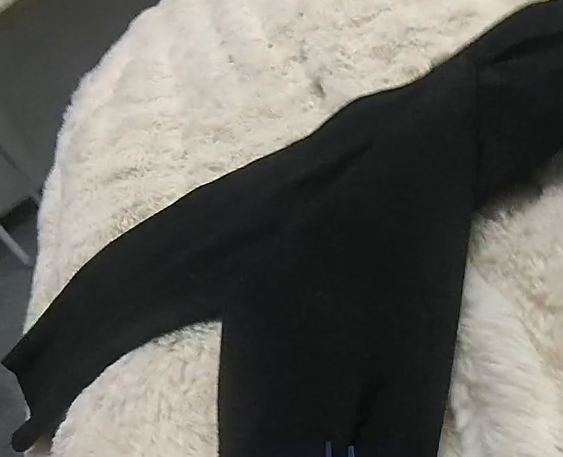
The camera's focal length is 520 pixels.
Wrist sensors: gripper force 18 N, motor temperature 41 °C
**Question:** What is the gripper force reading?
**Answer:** 18 N

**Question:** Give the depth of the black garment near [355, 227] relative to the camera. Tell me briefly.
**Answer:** Estimated at 0.215 meters.

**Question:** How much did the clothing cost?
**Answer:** Can't tell from the photo.

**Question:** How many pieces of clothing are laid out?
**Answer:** There is one piece of clothing.

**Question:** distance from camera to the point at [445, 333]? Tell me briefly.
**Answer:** Maybe 0.165 meters.

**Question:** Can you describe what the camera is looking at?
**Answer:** A dark piece of clothing with long sleeves is spread out on a fluffy, cream-coloured surface. A darker grey area shows along the left edge, with a thin pale bar in it. Two small bluish tips poke in at the bottom edge and are probably part of the gripper.

